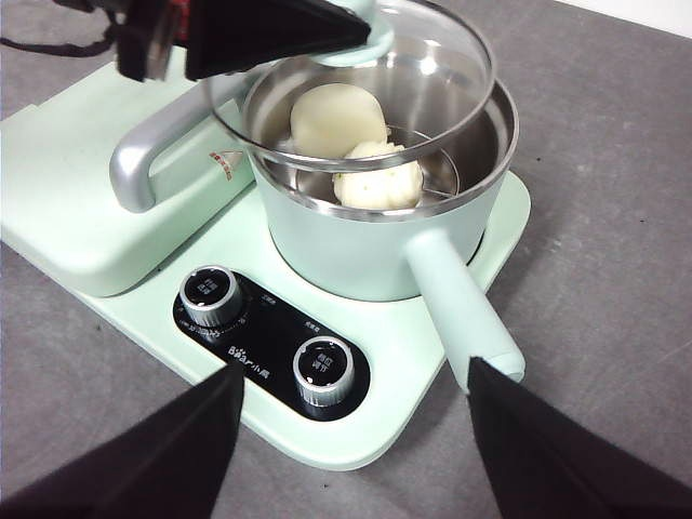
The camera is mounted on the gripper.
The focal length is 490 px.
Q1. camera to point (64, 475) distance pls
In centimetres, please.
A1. 7.4 centimetres

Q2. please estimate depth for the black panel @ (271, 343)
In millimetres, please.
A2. 288 millimetres

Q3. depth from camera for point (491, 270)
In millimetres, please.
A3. 320 millimetres

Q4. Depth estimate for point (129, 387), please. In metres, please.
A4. 0.329 metres

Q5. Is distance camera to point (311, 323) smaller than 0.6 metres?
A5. yes

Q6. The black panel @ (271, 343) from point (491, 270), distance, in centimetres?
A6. 14.8 centimetres

